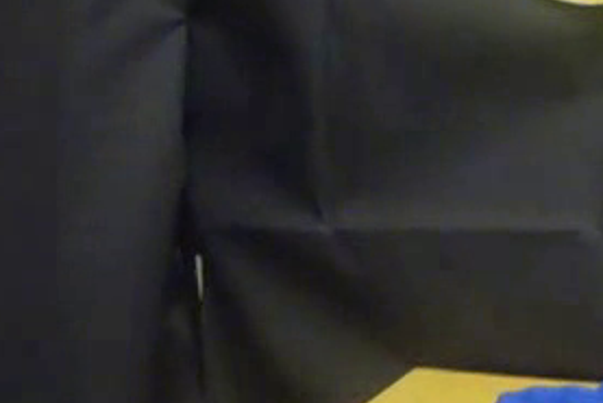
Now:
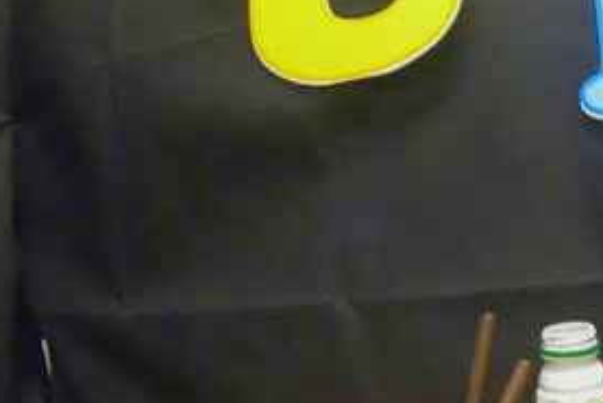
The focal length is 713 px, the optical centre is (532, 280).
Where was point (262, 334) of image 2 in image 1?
[490, 262]
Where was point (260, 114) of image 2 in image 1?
[508, 29]
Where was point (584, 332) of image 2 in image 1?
out of view
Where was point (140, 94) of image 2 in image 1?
out of view
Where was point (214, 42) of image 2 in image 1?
out of view
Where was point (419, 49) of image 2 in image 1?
out of view
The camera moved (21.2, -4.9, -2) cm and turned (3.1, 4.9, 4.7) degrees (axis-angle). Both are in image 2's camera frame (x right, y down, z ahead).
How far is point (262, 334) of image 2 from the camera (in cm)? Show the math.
Same point in image 1: (490, 262)
Lens distortion: too large to triangulate
Depth: about 82.5 cm
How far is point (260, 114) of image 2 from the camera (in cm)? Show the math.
Same point in image 1: (508, 29)
Lens distortion: too large to triangulate
Depth: about 78.6 cm
